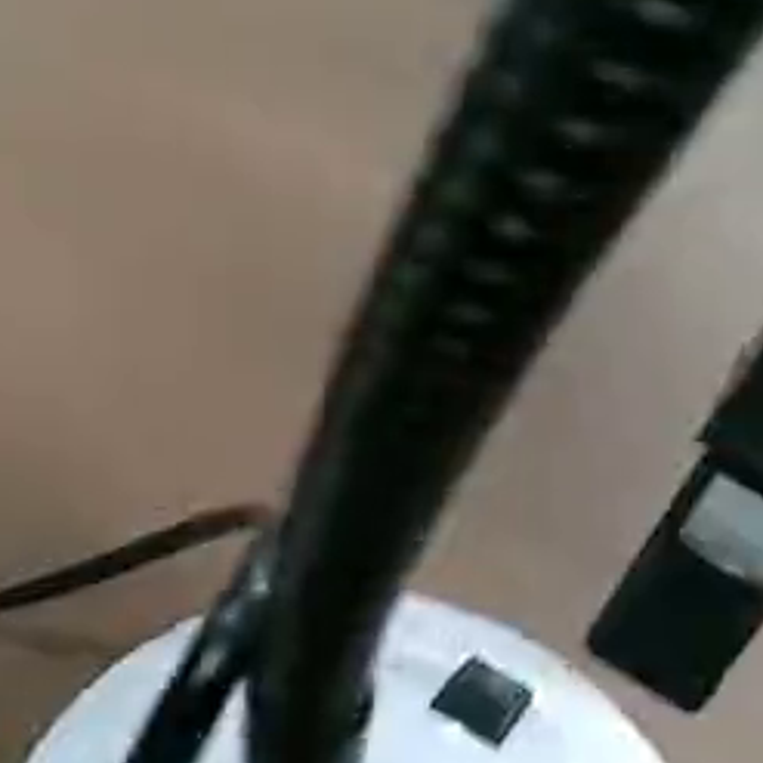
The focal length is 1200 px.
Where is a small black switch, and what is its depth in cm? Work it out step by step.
Pixel: (480, 696)
Edge pixels: (449, 679), (517, 721)
Apparent size = sqrt((517 - 449)^2 + (721 - 679)^2) = 80 px
True size: about 1.7 cm
Depth = focal length * true size / apparent size = 1200 * 1.7 / 80 = 25.5 cm
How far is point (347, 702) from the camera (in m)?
0.102
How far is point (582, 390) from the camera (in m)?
0.328
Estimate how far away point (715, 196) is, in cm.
39.1
